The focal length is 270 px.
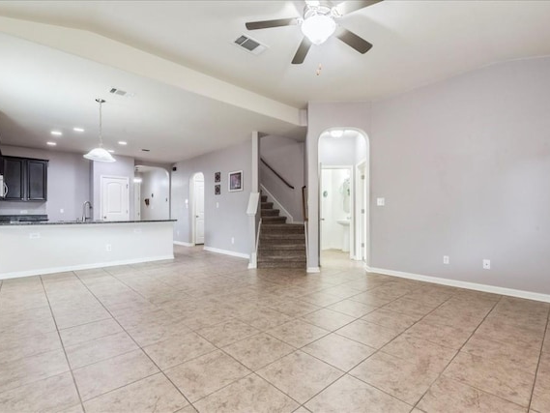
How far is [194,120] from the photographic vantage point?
4836 millimetres

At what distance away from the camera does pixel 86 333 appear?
246 centimetres

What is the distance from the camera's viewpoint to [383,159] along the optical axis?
4543mm

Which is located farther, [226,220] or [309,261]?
[226,220]

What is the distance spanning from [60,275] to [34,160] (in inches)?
141

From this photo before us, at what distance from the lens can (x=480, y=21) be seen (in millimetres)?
2601

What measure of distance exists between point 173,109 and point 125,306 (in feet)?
9.54

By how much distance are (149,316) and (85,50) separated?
2.82 meters

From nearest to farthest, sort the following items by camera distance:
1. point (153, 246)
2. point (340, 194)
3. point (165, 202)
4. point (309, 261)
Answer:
point (309, 261)
point (153, 246)
point (340, 194)
point (165, 202)

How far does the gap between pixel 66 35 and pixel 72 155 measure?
5.70m

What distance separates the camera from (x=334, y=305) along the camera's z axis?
3.07 metres

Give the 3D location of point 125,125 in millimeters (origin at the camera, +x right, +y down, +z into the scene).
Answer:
(-2804, -1523, 5154)

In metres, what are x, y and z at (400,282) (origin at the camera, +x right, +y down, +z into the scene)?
(1.87, 1.13, 3.98)

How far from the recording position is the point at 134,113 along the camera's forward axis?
4.51 metres

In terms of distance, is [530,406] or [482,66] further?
[482,66]

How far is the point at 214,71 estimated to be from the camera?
12.0ft

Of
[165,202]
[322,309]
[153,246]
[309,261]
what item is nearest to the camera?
[322,309]

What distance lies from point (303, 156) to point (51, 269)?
5.39m

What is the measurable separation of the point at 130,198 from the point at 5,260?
3820 mm

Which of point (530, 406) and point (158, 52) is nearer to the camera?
point (530, 406)

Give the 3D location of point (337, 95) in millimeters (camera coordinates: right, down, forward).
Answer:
(1032, -1820, 4418)

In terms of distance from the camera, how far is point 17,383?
1.74 m

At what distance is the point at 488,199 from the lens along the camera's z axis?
3.49 metres
